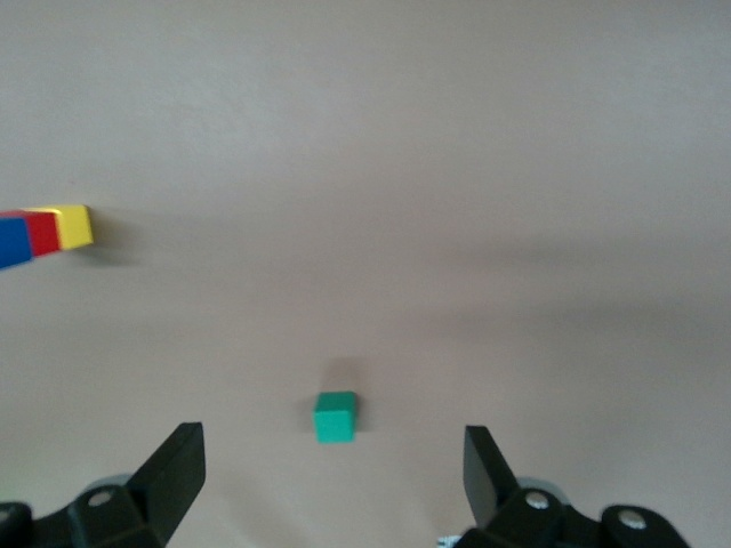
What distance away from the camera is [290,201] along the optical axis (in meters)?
0.56

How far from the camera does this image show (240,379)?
0.64 m

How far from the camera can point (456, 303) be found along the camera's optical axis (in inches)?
23.13

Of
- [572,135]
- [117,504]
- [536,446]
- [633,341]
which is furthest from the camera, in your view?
[536,446]

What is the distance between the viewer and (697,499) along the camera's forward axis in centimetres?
64.6

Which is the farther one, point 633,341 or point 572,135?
point 633,341

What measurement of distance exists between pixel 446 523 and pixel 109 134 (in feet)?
2.41

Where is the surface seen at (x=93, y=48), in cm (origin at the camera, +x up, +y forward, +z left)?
(27.2, 52.4, 33.0)

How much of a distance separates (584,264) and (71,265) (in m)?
0.69

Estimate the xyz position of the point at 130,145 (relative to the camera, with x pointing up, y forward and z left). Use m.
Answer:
(0.164, 0.553, 0.300)

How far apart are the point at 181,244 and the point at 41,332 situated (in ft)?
0.86

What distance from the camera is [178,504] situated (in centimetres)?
13.3

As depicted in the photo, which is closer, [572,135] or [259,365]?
[572,135]

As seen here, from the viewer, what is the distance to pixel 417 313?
595 mm

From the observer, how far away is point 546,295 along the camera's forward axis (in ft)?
1.89

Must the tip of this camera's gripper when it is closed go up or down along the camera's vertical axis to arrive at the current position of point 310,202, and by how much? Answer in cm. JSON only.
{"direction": "up", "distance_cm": 15.3}

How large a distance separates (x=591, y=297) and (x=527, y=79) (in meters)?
0.28

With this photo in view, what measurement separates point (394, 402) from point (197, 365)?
29.0 centimetres

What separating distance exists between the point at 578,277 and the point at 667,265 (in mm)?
111

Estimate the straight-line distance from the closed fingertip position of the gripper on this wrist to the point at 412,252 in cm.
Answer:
42.4

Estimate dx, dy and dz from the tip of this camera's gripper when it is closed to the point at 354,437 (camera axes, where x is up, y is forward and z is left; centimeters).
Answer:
(-18.1, 49.2, 1.0)

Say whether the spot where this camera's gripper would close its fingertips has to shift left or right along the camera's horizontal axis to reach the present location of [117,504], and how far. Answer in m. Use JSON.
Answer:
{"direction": "left", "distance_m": 0.049}

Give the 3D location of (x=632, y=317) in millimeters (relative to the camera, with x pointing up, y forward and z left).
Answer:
(-56, 578, -348)

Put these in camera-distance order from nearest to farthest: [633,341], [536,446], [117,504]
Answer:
[117,504] < [633,341] < [536,446]

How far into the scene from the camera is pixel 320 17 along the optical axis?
0.50 metres

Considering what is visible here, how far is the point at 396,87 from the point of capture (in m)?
0.52

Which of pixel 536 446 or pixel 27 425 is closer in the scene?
pixel 536 446
